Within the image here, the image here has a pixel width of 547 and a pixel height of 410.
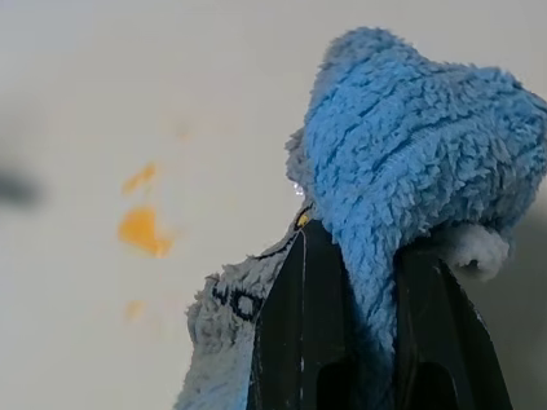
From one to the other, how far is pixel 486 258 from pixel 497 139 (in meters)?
0.026

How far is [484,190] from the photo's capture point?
10.7cm

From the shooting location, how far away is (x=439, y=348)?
0.080m

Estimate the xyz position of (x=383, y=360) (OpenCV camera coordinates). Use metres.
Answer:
(0.020, 0.029, 0.093)

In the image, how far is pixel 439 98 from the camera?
0.107 metres

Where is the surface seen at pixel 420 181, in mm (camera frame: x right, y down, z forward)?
(30, -5, 100)

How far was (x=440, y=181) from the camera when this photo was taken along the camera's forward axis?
0.338 feet

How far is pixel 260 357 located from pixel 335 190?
4.0 cm

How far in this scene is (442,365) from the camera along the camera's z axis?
0.254 ft

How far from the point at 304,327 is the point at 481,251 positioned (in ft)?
0.159

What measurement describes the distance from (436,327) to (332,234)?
2.9 centimetres

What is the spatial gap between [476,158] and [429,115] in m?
0.013

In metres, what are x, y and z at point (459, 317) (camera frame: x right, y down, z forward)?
(0.032, 0.020, 0.086)

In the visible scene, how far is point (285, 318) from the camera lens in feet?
0.295

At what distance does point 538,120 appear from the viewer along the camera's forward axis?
0.111 m

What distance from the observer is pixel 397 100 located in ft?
0.349

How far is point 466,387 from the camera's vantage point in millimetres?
74
